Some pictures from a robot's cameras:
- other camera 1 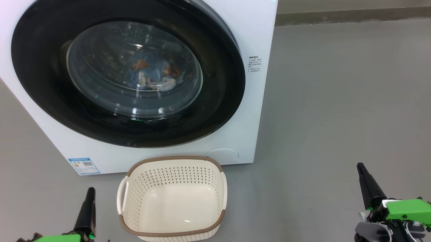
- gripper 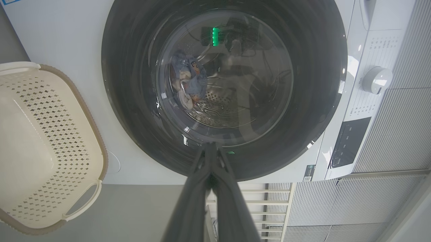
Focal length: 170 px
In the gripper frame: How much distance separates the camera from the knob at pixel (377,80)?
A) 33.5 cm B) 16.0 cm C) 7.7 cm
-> A
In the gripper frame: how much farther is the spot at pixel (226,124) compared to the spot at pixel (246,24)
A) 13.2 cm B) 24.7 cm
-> A
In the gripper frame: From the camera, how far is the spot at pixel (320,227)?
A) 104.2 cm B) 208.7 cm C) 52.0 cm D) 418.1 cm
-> B
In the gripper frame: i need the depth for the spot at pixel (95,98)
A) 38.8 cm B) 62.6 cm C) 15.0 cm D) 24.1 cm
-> A
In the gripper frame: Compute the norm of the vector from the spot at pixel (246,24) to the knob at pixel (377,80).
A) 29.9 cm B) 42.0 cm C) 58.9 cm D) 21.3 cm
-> A
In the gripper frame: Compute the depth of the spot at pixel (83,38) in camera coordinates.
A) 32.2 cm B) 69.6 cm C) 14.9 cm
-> A
